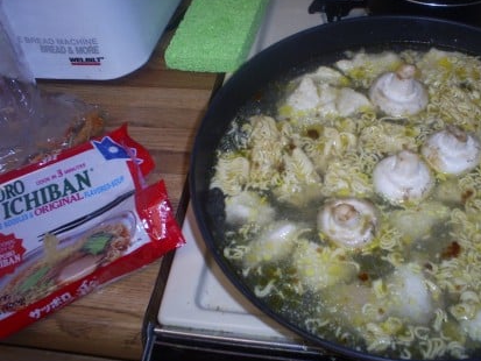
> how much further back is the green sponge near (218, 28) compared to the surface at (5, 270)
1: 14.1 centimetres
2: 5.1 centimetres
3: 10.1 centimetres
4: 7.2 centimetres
1
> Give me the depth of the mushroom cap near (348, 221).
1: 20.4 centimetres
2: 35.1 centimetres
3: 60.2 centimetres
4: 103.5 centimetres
3
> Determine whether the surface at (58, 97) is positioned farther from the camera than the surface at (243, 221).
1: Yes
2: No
1
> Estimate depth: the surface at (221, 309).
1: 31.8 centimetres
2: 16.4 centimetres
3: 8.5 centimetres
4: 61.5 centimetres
4
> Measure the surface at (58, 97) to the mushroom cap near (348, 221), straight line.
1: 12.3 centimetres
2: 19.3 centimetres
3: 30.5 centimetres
3
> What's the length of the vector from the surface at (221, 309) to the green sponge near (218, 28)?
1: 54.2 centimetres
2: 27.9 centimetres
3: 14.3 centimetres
2
